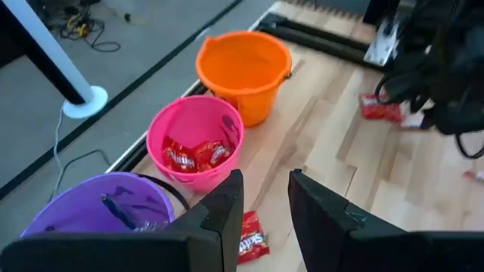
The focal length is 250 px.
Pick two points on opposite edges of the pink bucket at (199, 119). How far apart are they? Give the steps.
Actual size: about 14.8 cm
Opposite edges: (161, 172), (234, 108)
Apparent size = sqrt((234 - 161)^2 + (172 - 108)^2) = 97 px
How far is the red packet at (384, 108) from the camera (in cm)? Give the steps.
Actual size: about 8.4 cm
Opposite edges: (360, 105), (400, 111)
Apparent size = sqrt((400 - 360)^2 + (111 - 105)^2) = 40 px
Depth = focal length * actual size / apparent size = 250 * 8.4 / 40 = 52.5 cm
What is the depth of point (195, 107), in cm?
41.9
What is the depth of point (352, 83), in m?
0.57
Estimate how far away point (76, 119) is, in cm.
160.0
